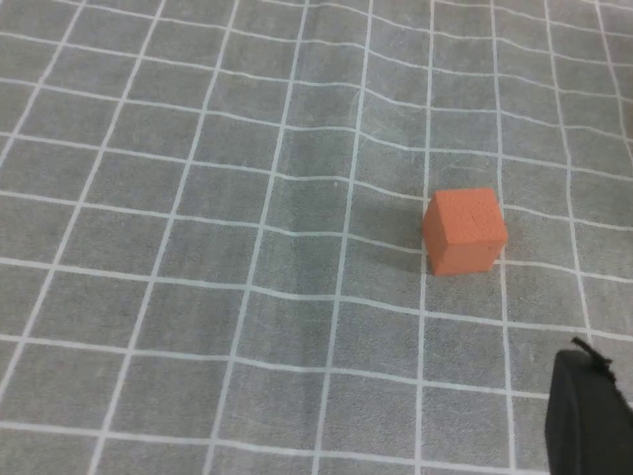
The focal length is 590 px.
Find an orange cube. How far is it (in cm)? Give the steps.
Location: (465, 231)
Opposite edges: (461, 188), (468, 273)
Span in pixels = √((468 - 461)² + (273 - 188)²) = 85 px
Physical span ≈ 4.8 cm
Distance = focal length · physical span / span in pixels = 590 · 4.8 / 85 = 33.3 cm
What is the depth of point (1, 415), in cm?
26.1
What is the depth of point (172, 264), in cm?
31.4
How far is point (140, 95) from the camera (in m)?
0.370
